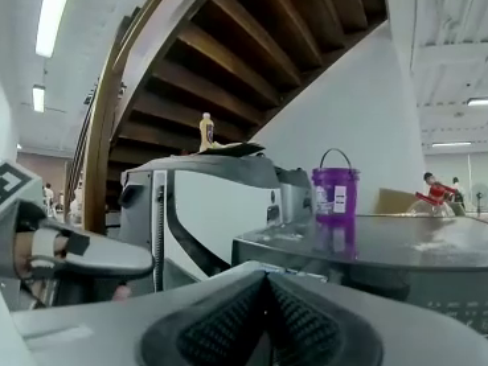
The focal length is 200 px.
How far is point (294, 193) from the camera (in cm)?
133.4
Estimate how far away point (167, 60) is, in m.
1.101
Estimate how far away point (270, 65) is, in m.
1.500
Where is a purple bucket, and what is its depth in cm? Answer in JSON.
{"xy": [336, 185], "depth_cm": 61.7}
